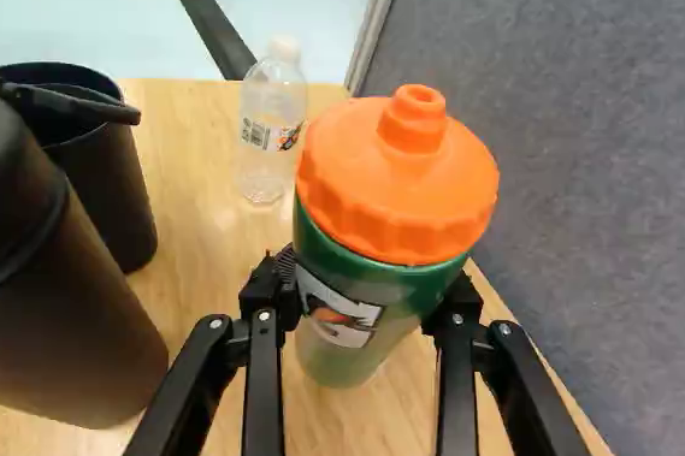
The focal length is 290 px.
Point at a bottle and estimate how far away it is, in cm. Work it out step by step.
Location: (272, 100)
Edges: (240, 118), (304, 121)
Size in pixels = √((304 − 240)² + (121 − 118)²) = 64 px
Real size ≈ 6.1 cm
Distance = focal length × real size ÷ size in pixels = 290 × 6.1 ÷ 64 = 27.6 cm
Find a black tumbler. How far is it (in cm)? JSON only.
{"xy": [64, 345], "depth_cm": 11.4}
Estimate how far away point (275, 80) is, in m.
0.257
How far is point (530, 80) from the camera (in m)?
0.333
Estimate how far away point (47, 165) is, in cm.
9.2
